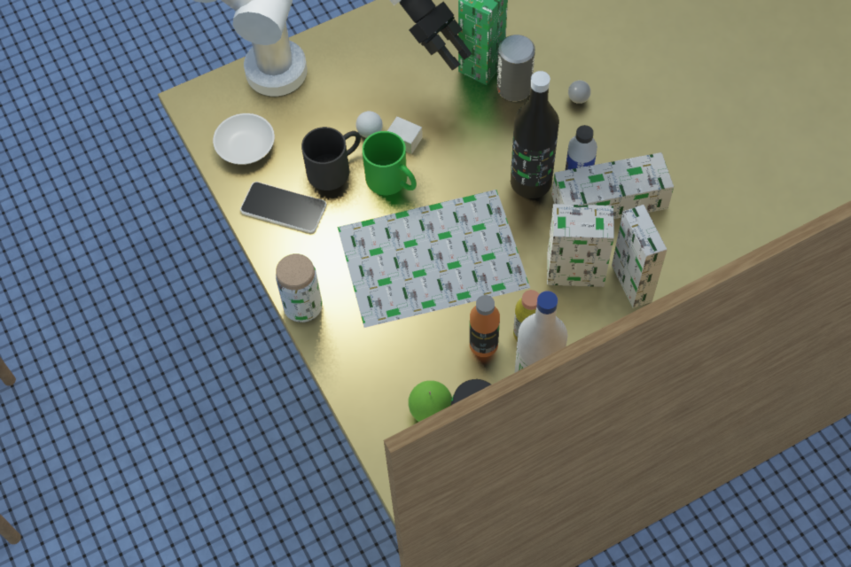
Question: Please report the distance between the lens and the mug at (327, 157). Use metres. Return JSON.
Answer: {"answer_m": 2.36}

Question: I need to know which is nearer the camera, point (327, 470) or the bottle at (484, 327). Return JSON.
Answer: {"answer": "bottle at (484, 327)"}

Question: In this picture, how far from the camera is point (478, 205) (metres)? Return JSON.
Answer: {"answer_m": 2.31}

Question: What's the distance to the ball at (579, 91) from the camera position (metres)? Return JSON.
Answer: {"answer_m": 2.38}

